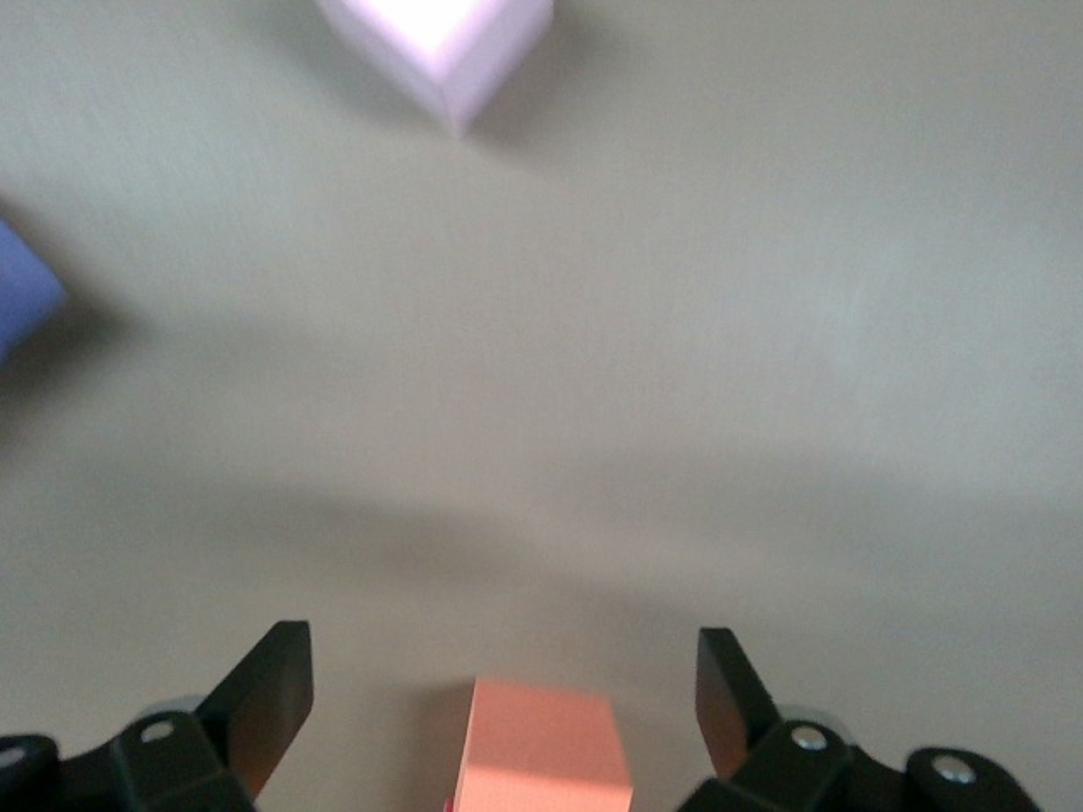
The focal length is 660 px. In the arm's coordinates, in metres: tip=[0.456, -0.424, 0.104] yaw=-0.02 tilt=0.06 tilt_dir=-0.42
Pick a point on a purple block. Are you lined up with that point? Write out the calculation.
Purple block: at (31, 291)
Going straight down, the gripper lands at: (506, 532)
Offset right in the picture ≈ -0.171 m
Offset up in the picture ≈ 0.102 m
Picture right, in the arm's axes = (cos(yaw), sin(yaw)) = (cos(-0.02), sin(-0.02)) = (1.000, -0.020)
Picture up, in the arm's axes = (-sin(yaw), cos(yaw)) = (0.020, 1.000)
Move = offset right × picture right + offset up × picture up = -0.171 × (1.000, -0.020) + 0.102 × (0.020, 1.000) = (-0.169, 0.105) m
Goal = tip + move = (0.456, -0.424) + (-0.169, 0.105) = (0.287, -0.319) m
Distance to move = √((-0.169)² + 0.105²) = 0.199 m
Lined up (within 0.02 m)? 0.199 ≥ 0.02, so no
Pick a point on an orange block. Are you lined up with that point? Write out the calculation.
Orange block: at (544, 751)
Going straight down, the gripper lands at: (506, 532)
Offset right in the picture ≈ 0.012 m
Offset up in the picture ≈ -0.072 m
Picture right, in the arm's axes = (cos(yaw), sin(yaw)) = (cos(-0.02), sin(-0.02)) = (1.000, -0.020)
Picture up, in the arm's axes = (-sin(yaw), cos(yaw)) = (0.020, 1.000)
Move = offset right × picture right + offset up × picture up = 0.012 × (1.000, -0.020) + (-0.072) × (0.020, 1.000) = (0.011, -0.072) m
Goal = tip + move = (0.456, -0.424) + (0.011, -0.072) = (0.467, -0.496) m
Distance to move = √(0.011² + (-0.072)²) = 0.073 m
Lined up (within 0.02 m)? 0.073 ≥ 0.02, so no
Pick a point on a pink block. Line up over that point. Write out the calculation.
Pink block: at (449, 51)
Going straight down, the gripper lands at: (506, 532)
Offset right in the picture ≈ -0.012 m
Offset up in the picture ≈ 0.166 m
Picture right, in the arm's axes = (cos(yaw), sin(yaw)) = (cos(-0.02), sin(-0.02)) = (1.000, -0.020)
Picture up, in the arm's axes = (-sin(yaw), cos(yaw)) = (0.020, 1.000)
Move = offset right × picture right + offset up × picture up = -0.012 × (1.000, -0.020) + 0.166 × (0.020, 1.000) = (-0.009, 0.166) m
Goal = tip + move = (0.456, -0.424) + (-0.009, 0.166) = (0.447, -0.258) m
Distance to move = √((-0.009)² + 0.166²) = 0.166 m
Lined up already (within 0.02 m)? 0.166 ≥ 0.02, so no
